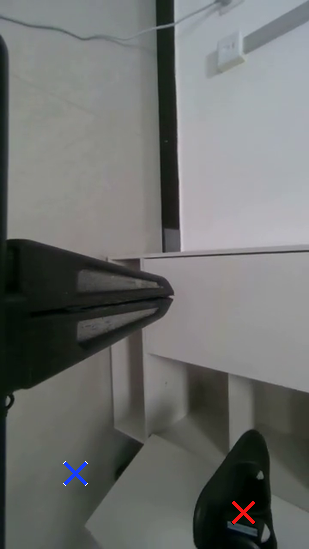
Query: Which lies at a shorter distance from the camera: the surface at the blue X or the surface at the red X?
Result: Pretty sure it's the surface at the red X.
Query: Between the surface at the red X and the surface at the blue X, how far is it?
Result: Looks like 23.5 inches.
